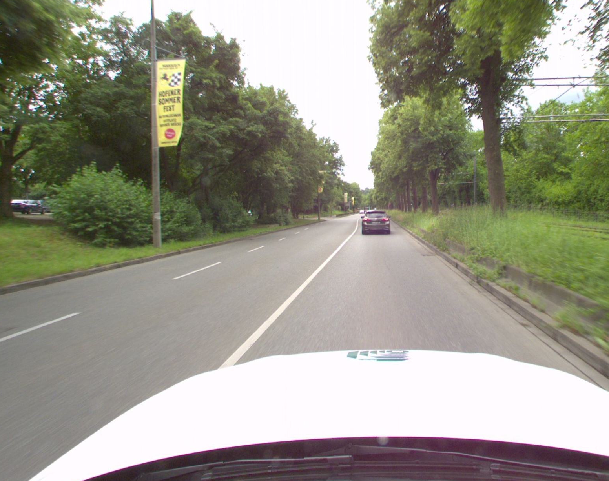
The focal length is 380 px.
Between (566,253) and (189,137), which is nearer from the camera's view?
(566,253)

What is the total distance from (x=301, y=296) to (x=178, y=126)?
39.1 ft

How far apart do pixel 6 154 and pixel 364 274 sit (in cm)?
2351

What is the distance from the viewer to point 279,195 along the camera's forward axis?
37.6 meters

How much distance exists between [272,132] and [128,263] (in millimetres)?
14180

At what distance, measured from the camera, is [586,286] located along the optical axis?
15.1 feet

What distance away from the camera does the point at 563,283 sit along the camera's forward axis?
16.5ft

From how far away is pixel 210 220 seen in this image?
2768 centimetres

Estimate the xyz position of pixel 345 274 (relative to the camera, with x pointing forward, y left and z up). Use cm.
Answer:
(918, -103, -79)

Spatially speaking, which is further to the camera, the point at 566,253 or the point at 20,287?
the point at 20,287

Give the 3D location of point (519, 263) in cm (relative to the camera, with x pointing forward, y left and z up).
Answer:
(659, -403, -45)

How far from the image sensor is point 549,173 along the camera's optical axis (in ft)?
135

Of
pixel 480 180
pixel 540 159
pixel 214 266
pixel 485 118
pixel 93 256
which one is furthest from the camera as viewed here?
pixel 480 180

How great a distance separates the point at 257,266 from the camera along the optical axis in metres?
11.0

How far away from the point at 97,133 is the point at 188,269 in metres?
18.8

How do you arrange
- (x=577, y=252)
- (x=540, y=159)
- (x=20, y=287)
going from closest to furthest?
1. (x=577, y=252)
2. (x=20, y=287)
3. (x=540, y=159)

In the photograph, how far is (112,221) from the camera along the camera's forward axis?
1696cm

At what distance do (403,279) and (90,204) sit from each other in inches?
540

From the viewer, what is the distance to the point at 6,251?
13755 millimetres

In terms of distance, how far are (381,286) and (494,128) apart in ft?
31.4

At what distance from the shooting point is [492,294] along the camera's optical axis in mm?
6185

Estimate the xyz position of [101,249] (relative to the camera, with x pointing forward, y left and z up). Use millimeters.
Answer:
(16869, 7776, -246)

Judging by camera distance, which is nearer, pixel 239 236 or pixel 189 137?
pixel 189 137
